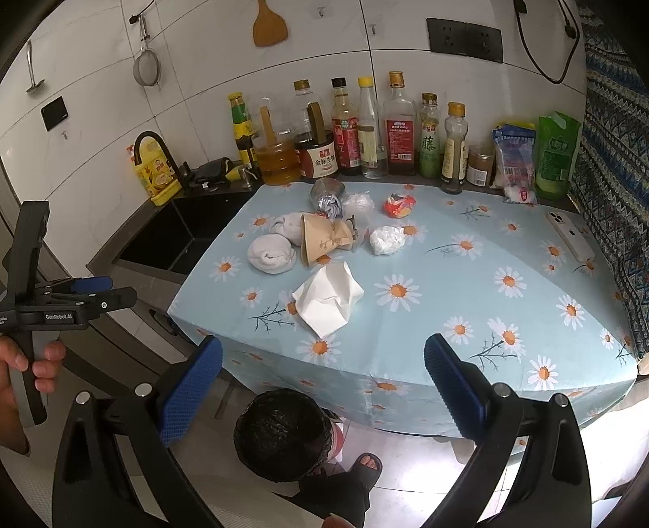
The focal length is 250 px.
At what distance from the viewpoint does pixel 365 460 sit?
79.7cm

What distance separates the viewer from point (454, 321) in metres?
0.286

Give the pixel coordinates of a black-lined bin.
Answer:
[284, 433]

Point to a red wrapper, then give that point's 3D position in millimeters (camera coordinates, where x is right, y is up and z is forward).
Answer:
(400, 205), at (141, 114, 423)

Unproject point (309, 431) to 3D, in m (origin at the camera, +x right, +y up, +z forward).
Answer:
(-0.035, -0.467, 0.608)

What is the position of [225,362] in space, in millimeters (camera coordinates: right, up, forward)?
(-219, -212, 511)

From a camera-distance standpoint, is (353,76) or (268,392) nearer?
(353,76)

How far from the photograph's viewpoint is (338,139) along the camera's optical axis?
1.725 ft

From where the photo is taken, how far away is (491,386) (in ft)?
0.213

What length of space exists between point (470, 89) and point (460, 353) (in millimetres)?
538

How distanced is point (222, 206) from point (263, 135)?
10.63 inches

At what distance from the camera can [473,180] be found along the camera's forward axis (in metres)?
0.479

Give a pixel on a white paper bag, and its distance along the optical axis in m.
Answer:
[329, 301], 0.305 m

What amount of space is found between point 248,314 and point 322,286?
12.6 cm

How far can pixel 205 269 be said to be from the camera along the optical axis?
0.448m

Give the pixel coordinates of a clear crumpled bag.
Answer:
(387, 240)

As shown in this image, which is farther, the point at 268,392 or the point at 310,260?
the point at 268,392

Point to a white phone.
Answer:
(570, 238)

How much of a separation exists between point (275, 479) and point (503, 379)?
53.2 cm

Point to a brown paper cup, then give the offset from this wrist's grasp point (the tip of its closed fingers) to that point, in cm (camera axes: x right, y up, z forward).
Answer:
(325,240), offset (0.4, 7.9, 23.4)

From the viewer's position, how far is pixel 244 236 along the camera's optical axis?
1.618ft

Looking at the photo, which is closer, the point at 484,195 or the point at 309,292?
the point at 309,292

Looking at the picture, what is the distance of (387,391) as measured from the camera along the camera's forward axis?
291mm
